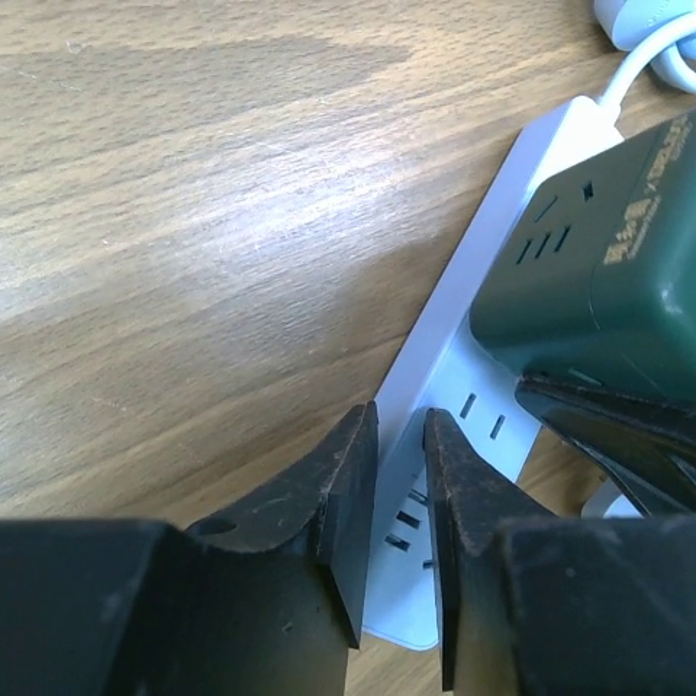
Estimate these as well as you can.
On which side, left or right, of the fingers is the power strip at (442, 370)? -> right
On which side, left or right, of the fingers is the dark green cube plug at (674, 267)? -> right
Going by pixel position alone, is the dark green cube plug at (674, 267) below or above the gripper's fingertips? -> above
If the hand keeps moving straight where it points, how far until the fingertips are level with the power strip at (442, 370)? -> around 1.2 cm
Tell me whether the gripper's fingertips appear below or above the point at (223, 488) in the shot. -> above
